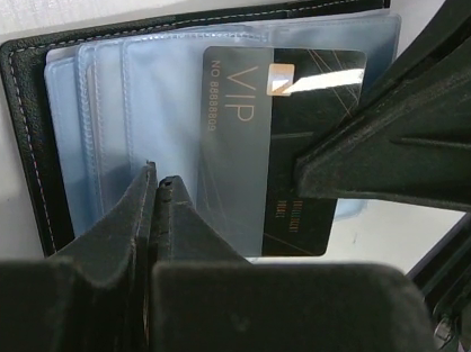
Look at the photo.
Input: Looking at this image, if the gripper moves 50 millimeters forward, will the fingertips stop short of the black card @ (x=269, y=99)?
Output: no
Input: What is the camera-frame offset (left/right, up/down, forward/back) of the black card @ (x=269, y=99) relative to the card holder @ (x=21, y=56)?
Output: 76 millimeters right, 11 millimeters down, 20 millimeters forward
